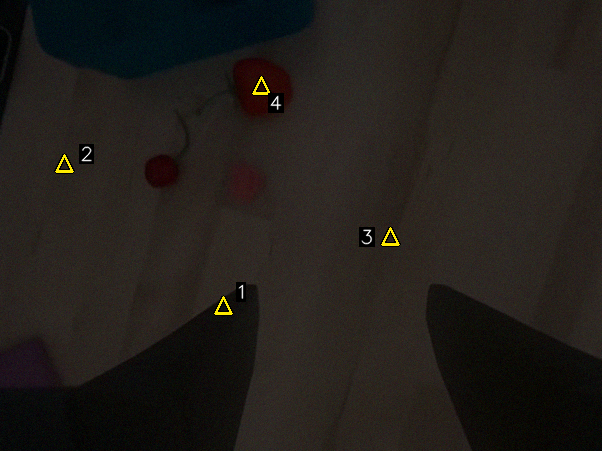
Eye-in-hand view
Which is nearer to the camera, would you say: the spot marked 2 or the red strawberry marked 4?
red strawberry marked 4

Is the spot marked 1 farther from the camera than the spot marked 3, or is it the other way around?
spot marked 3

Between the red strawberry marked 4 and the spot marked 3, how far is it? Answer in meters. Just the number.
0.142

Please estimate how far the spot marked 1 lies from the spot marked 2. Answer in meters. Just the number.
0.309

